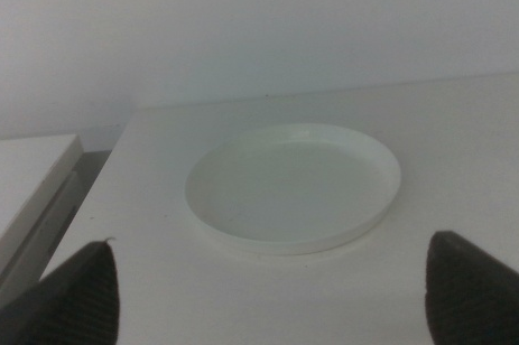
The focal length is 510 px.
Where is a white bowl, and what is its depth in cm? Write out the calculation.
Position in the image: (294, 187)
Opposite edges: (185, 189), (398, 189)
Size in pixels = 398 - 185 = 213 px
Actual size: about 18.0 cm
Depth = focal length * actual size / size in pixels = 510 * 18.0 / 213 = 43.1 cm
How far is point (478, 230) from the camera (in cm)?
37.4
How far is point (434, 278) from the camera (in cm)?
11.4
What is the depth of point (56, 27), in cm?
59.3
